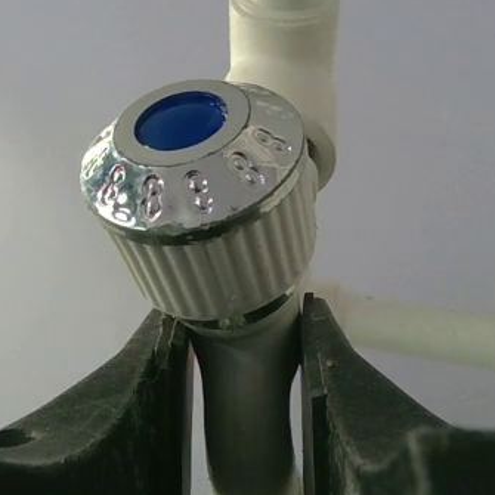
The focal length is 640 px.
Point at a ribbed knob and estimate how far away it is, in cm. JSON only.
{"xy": [197, 169], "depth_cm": 10.6}
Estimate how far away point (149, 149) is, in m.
0.110
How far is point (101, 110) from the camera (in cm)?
72.3
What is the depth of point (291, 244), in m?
0.113
